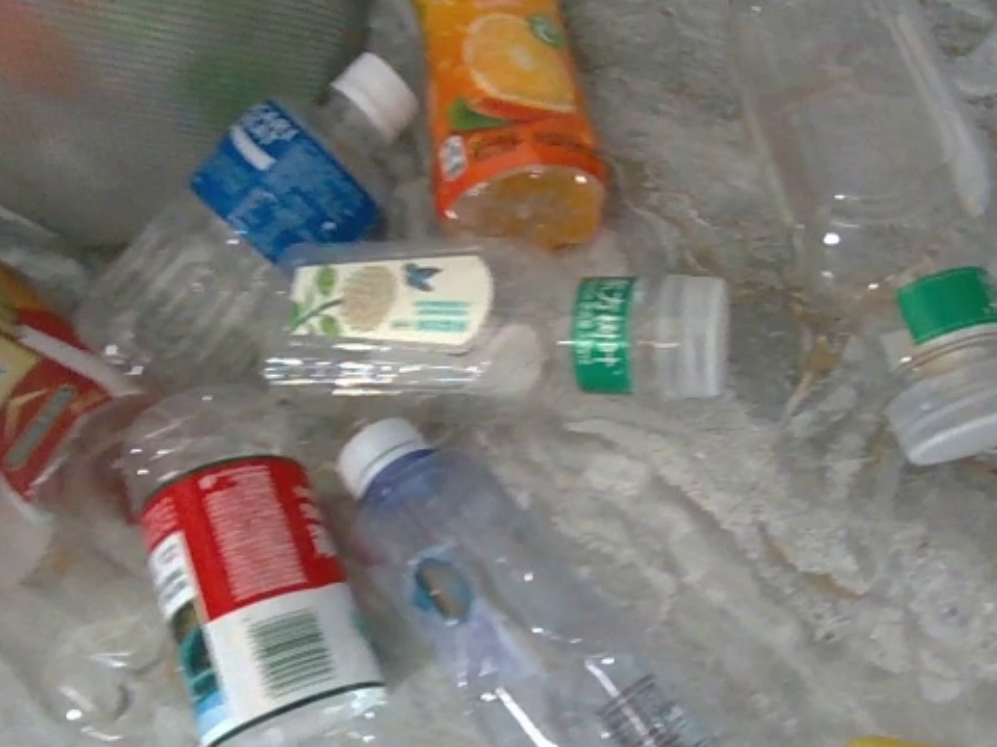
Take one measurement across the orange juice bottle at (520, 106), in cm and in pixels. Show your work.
True size ≈ 5.5 cm
Endpoints: (431, 118), (581, 98)
Size in the image = √((581 - 431)² + (118 - 98)²) = 151 px
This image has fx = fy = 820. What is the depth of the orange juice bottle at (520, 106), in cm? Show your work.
Depth = focal length × true size / size in the image = 820 × 5.5 / 151 = 29.9 cm
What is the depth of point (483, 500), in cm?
29.0
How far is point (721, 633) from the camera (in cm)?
27.6
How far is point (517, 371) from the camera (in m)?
0.270
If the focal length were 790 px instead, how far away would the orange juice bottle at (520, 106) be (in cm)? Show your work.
Depth = focal length × true size / size in the image = 790 × 5.5 / 151 = 28.8 cm
